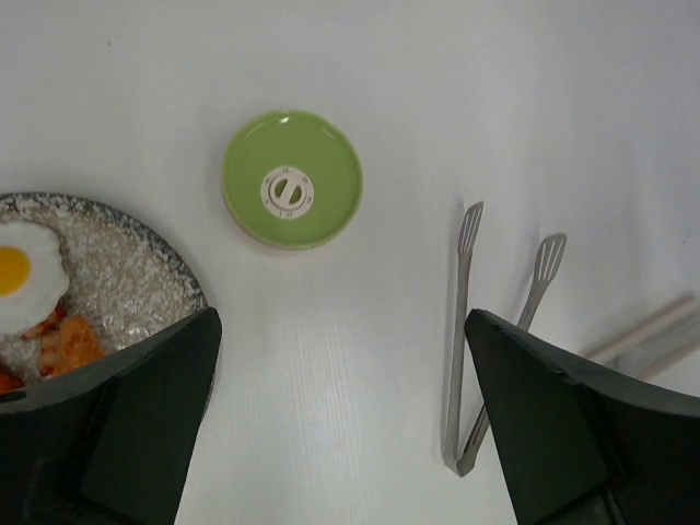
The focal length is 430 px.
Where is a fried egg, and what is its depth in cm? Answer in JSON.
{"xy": [22, 273], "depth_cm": 32.1}
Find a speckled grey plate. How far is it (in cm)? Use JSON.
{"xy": [131, 273], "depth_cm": 36.1}
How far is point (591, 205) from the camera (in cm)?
50.8
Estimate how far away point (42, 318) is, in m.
0.319
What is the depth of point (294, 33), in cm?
43.2
